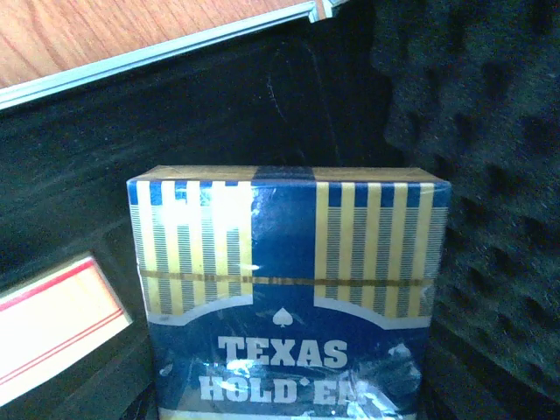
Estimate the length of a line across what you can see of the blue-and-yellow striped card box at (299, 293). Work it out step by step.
True span ~ 5.8 cm
Edges: (143, 293), (433, 293)
Apparent span = 433 - 143 = 290 px
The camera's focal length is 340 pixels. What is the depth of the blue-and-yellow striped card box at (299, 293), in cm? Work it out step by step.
Distance from the camera = focal length * true span / apparent span = 340 * 5.8 / 290 = 6.8 cm
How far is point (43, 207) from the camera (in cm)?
12.6
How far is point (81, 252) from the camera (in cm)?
13.0
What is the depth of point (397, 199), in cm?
6.2
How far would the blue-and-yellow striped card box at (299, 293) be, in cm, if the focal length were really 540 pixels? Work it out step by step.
Distance from the camera = focal length * true span / apparent span = 540 * 5.8 / 290 = 10.8 cm
